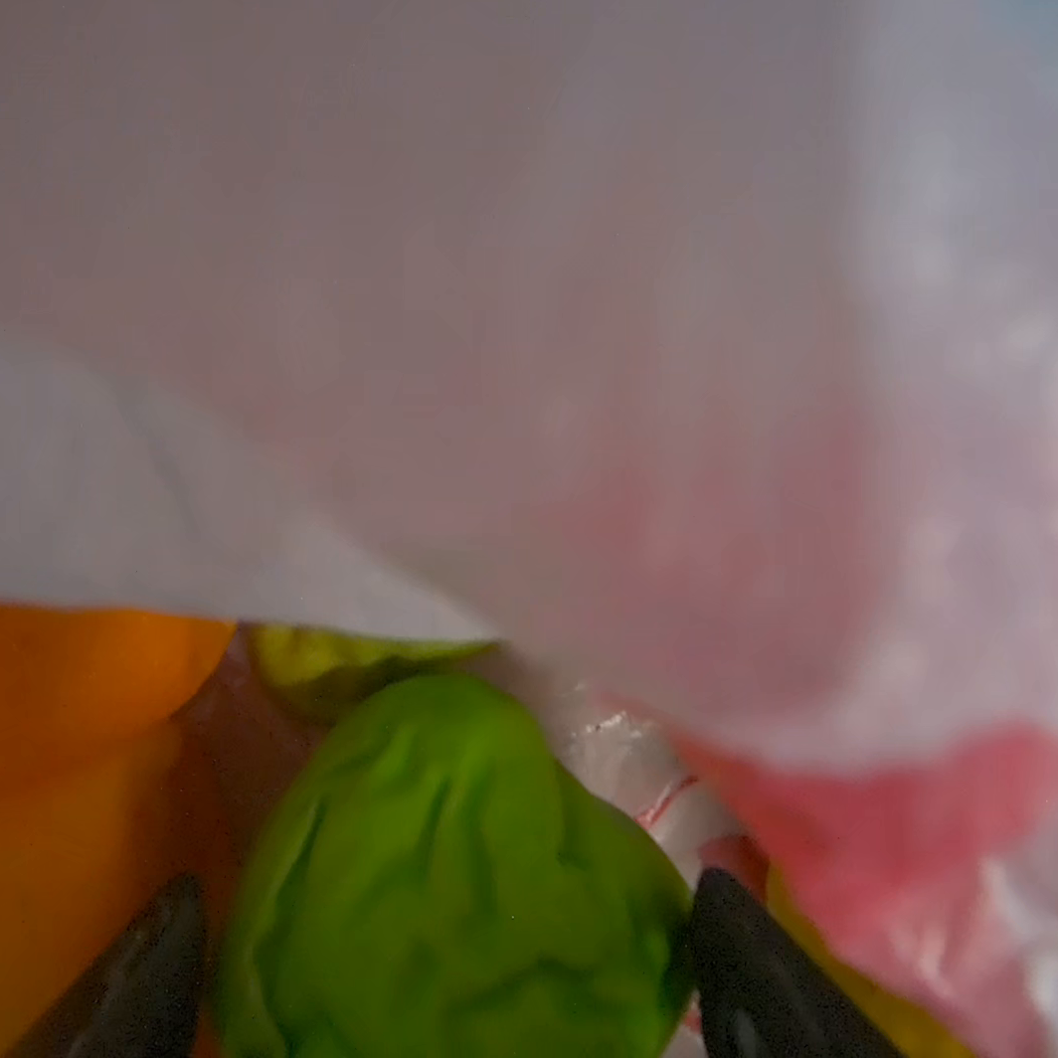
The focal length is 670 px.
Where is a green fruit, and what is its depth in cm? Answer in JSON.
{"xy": [442, 877], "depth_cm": 8.5}
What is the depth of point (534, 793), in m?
0.092
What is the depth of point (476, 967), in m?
0.081
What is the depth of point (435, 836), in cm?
8.7
